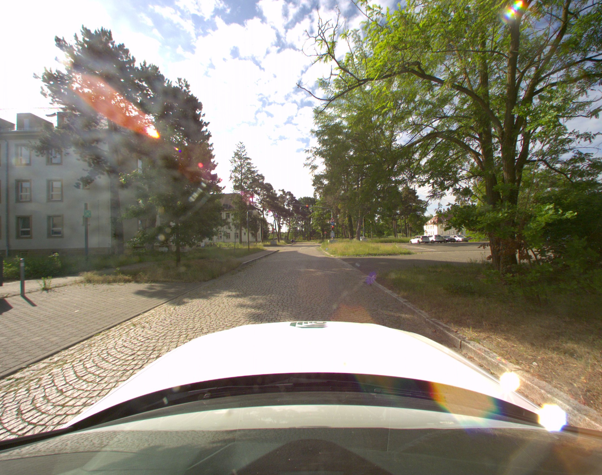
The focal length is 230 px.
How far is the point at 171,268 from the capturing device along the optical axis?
1161cm

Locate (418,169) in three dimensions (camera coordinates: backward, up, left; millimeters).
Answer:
(-4746, 1381, -2387)

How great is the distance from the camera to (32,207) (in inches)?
853

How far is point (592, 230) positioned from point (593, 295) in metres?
2.16

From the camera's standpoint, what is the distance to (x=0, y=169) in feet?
71.1

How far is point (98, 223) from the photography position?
21.6 metres

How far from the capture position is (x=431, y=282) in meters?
5.88

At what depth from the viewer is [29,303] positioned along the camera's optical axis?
603 centimetres

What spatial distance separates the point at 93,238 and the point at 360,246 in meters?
25.6

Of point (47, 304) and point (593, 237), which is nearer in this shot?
point (593, 237)

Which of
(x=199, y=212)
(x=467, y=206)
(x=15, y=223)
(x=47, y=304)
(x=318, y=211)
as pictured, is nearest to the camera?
(x=467, y=206)

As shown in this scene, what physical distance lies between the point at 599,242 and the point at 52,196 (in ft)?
117

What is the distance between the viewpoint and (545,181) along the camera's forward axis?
8.67 meters

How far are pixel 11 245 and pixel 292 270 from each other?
29.8m

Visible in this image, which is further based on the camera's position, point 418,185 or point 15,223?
point 15,223

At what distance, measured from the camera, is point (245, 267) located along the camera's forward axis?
41.4ft

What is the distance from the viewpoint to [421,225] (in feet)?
29.6

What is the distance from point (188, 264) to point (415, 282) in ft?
36.7

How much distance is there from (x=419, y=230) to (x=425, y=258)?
6465 mm

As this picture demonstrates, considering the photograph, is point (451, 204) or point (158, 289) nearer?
point (451, 204)

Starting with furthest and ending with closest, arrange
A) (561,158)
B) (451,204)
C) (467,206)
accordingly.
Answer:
(561,158) > (467,206) > (451,204)

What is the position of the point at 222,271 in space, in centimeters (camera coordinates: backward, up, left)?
(-1092, -170, 399)

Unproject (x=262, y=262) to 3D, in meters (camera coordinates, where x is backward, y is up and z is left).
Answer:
(-15.04, -1.74, 2.86)
